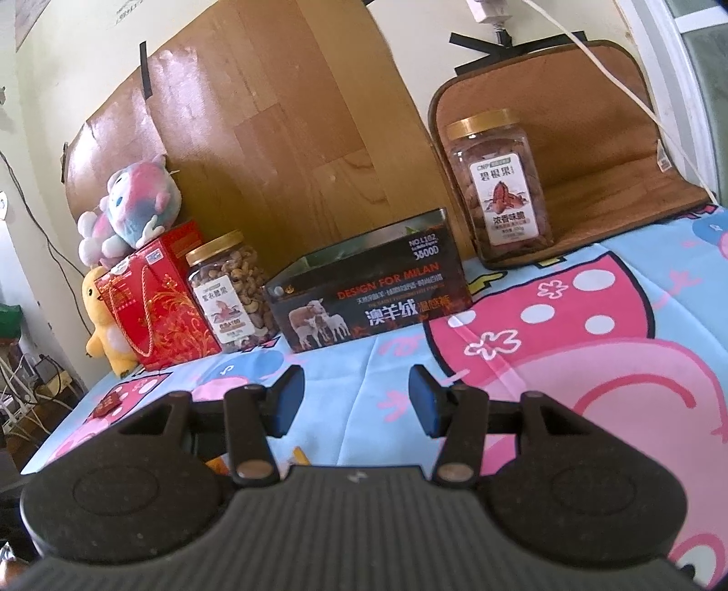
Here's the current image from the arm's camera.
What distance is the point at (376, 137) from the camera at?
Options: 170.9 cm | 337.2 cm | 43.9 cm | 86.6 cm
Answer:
43.9 cm
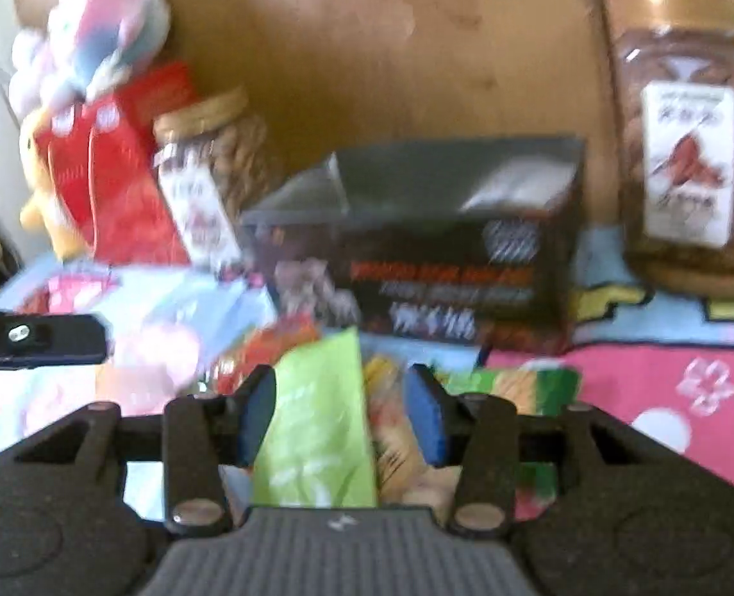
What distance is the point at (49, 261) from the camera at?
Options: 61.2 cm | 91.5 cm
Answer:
61.2 cm
